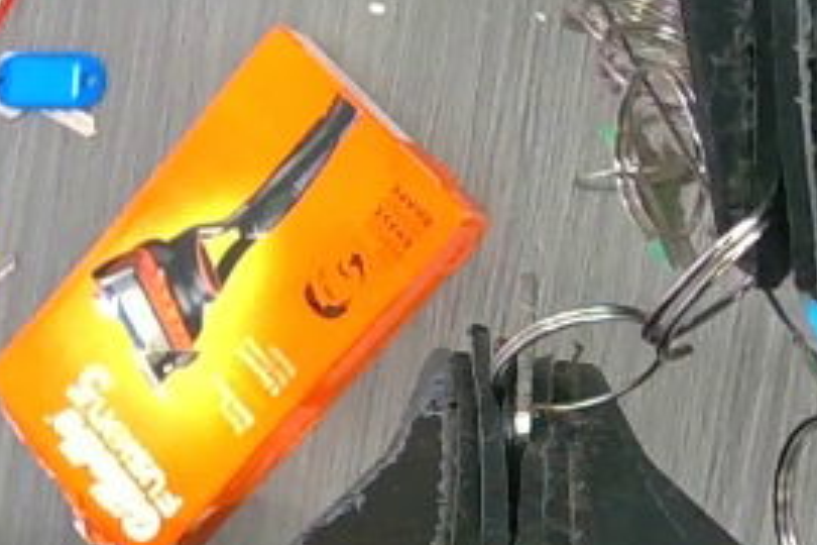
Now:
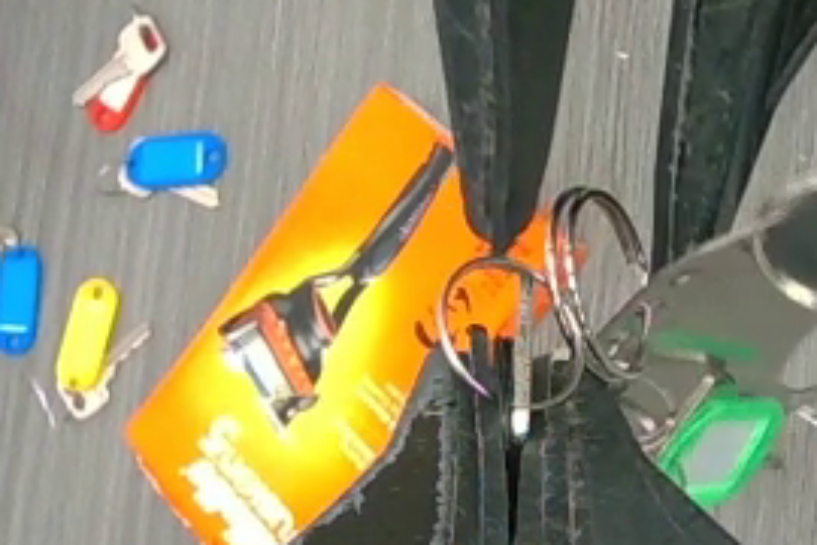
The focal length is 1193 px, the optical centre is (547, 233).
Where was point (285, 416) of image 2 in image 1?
[161, 371]
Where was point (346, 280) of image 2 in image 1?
[233, 233]
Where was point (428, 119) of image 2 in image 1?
[330, 68]
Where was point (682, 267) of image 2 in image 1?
moved
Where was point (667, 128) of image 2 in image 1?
moved
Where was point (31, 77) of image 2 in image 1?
out of view
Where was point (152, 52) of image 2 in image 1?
out of view
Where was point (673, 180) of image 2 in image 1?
moved
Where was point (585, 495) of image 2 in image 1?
on the gripper
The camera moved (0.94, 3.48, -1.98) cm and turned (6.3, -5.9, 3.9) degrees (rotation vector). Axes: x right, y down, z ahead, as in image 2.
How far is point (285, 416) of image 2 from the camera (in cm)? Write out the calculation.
Match in image 1: (161, 371)
Lens distortion: small
Without the rotation = (161, 371) rotated by (-6.3, 5.9, -3.9) degrees = (301, 522)
Parallax in y = 522 - 416 = 106 px
Pixels from centre = 522 - 233 = 289 px
Depth = (focal length * move down - pixels from centre * move ahead) / parallax = (1193 * 3.48 - 289 * (-1.98)) / 106 = (4151.64 - (-572.22)) / 106 = 4723.86 / 106 = 44.6 cm
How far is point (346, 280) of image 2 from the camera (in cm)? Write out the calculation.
Match in image 1: (233, 233)
Lens distortion: small
Without the rotation = (233, 233) rotated by (-6.3, 5.9, -3.9) degrees = (365, 380)
Parallax in y = 380 - 280 = 100 px
Pixels from centre = 380 - 233 = 147 px
Depth = (focal length * move down - pixels from centre * move ahead) / parallax = (1193 * 3.48 - 147 * (-1.98)) / 100 = (4151.64 - (-291.06)) / 100 = 4442.7 / 100 = 44.4 cm
